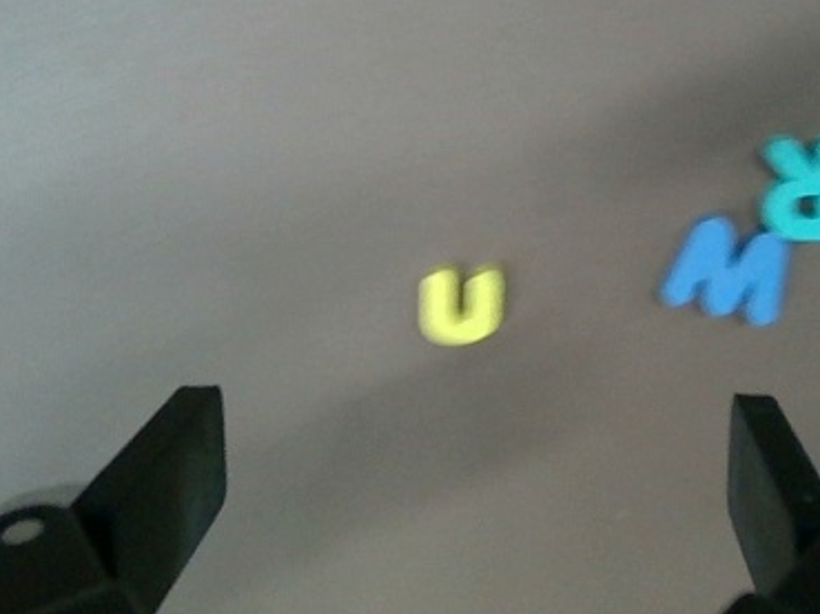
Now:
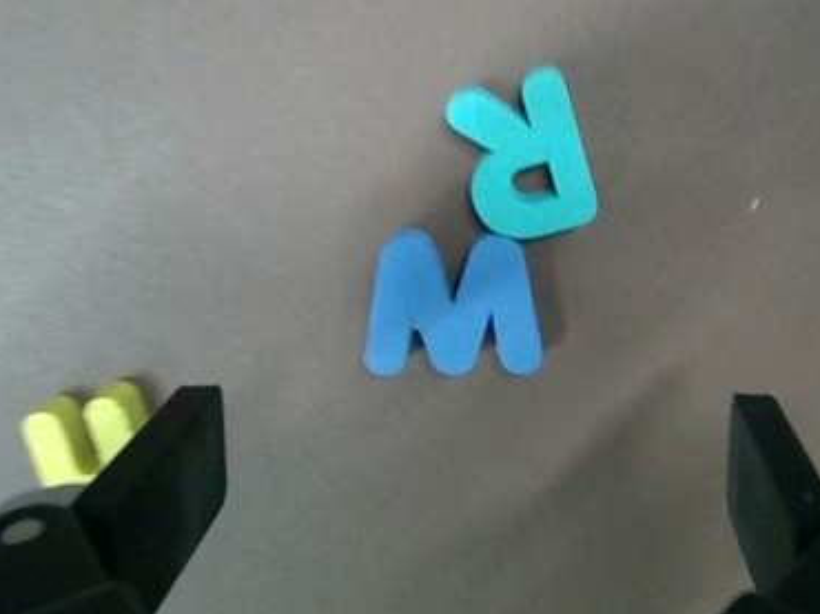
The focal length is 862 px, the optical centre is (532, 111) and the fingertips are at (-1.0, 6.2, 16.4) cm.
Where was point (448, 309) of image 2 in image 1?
[726, 272]
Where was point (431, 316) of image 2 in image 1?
[714, 274]
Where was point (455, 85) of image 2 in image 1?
[771, 133]
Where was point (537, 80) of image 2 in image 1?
out of view
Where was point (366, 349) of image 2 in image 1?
[663, 285]
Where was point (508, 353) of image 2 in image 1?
[752, 310]
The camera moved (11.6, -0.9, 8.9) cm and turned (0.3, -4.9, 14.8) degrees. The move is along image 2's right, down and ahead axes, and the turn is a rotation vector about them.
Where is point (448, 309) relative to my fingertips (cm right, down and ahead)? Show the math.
Same point in image 1: (726, 272)
Lens distortion: small
With the camera's turn undone = (726, 272) rotated by (-0.3, 4.9, -14.8) degrees = (841, 215)
Parallax in x = 841 − 448 = 393 px
Pixels from centre = 841 − 532 = 309 px
Depth = (focal length × move right − pixels from centre × move ahead) / parallax = (862 × 11.6 − 309 × 8.9) / 393 = (9999.2 − 2750.1) / 393 = 7249.1 / 393 = 18.4 cm
Right of the camera = (x − centre x) × depth / focal length = (448 − 532) × 18.4 / 862 = -1.8 cm
Down from the camera = (y − centre y) × depth / focal length = (309 − 111) × 18.4 / 862 = 4.2 cm
Offset = (right, down, depth) − fingertips = (-1.8, 4.2, 18.4) − (-1.0, 6.2, 16.4) = (-0.8, -2.0, 2.0) cm
Between the fingers? no
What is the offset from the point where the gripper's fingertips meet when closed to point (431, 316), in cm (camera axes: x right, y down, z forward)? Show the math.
Same point in image 1: (714, 274)
Lens distortion: small
With the camera's turn undone = (714, 274) rotated by (-0.3, 4.9, -14.8) degrees = (830, 220)
Parallax in x = 830 − 431 = 399 px
Pixels from centre = 830 − 532 = 298 px
Depth = (focal length × move right − pixels from centre × move ahead) / parallax = (862 × 11.6 − 298 × 8.9) / 399 = (9999.2 − 2652.2) / 399 = 7347 / 399 = 18.4 cm
Right of the camera = (x − centre x) × depth / focal length = (431 − 532) × 18.4 / 862 = -2.2 cm
Down from the camera = (y − centre y) × depth / focal length = (316 − 111) × 18.4 / 862 = 4.4 cm
Offset = (right, down, depth) − fingertips = (-2.2, 4.4, 18.4) − (-1.0, 6.2, 16.4) = (-1.2, -1.8, 2.0) cm
Between the fingers? no
